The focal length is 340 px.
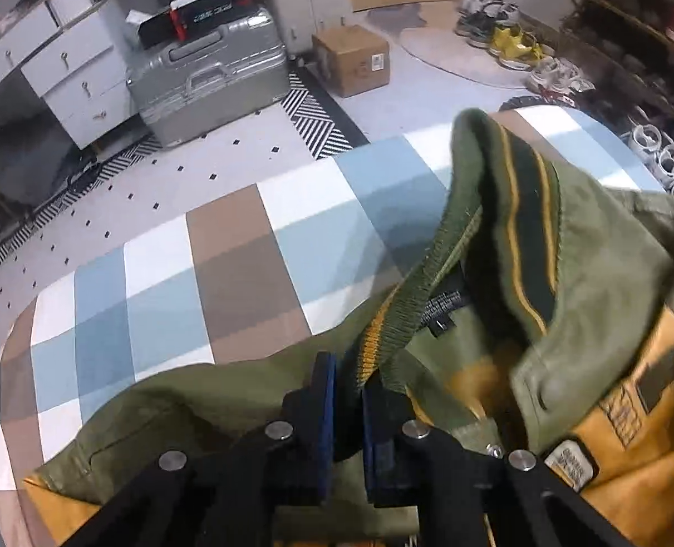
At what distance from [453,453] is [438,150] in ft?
0.763

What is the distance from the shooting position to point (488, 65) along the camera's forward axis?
0.998m

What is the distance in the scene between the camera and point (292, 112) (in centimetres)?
97.9

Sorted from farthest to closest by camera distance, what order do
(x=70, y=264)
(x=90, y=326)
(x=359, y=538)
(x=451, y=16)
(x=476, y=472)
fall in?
1. (x=451, y=16)
2. (x=70, y=264)
3. (x=90, y=326)
4. (x=359, y=538)
5. (x=476, y=472)

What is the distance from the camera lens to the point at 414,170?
0.238 meters

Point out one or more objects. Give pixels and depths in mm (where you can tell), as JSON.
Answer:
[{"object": "checked bed sheet", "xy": [178, 289], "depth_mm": 211}, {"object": "shoe rack", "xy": [652, 39]}, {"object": "olive-green varsity jacket", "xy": [596, 256], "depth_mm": 163}, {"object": "cardboard box", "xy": [354, 59], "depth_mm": 856}, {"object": "silver suitcase", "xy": [212, 67], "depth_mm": 792}]

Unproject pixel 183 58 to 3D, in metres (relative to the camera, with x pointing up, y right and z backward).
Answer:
(0.587, -0.422, -0.734)

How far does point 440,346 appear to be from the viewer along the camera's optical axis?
16.0cm

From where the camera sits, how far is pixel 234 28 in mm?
726

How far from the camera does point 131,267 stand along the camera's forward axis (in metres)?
0.225

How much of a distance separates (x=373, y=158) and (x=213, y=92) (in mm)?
852

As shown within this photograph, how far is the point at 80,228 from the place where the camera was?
2.936 ft

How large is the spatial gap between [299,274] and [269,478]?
151 millimetres

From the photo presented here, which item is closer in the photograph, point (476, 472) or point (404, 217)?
point (476, 472)

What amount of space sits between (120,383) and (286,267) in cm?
13.6

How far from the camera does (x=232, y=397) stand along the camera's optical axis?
0.131 m

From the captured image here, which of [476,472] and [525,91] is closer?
[476,472]

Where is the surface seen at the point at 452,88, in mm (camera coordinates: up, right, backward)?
(598, 368, -946)
